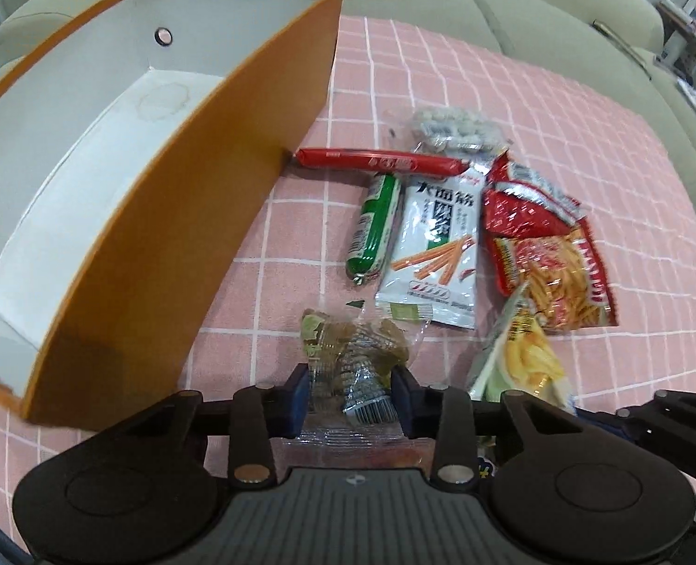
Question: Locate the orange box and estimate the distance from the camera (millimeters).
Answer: x=167, y=240, 122 millimetres

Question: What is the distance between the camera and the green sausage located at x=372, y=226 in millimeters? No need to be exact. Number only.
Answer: 206

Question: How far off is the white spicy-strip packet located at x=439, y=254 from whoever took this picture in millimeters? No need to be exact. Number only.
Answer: 218

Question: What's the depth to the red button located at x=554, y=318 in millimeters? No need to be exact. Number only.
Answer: not visible

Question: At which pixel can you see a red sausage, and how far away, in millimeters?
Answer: x=381, y=161, 219 millimetres

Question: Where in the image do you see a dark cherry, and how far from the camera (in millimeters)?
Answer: not found

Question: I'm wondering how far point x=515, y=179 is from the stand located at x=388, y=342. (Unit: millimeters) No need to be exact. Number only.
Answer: no stand in view

